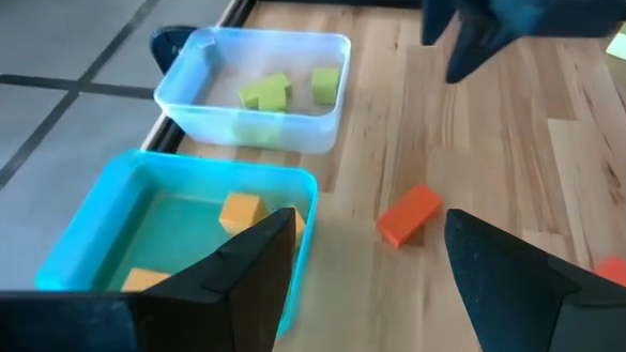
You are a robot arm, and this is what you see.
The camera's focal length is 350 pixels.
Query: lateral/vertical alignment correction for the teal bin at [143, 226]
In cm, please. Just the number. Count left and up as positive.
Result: (20.6, -11.4)
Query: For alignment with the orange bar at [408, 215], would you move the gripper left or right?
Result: right
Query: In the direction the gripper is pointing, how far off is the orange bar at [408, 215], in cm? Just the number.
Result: 18.5
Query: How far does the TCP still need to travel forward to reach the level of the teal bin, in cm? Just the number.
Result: 19.7
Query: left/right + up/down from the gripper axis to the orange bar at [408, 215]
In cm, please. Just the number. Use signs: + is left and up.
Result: (-4.7, -9.5)
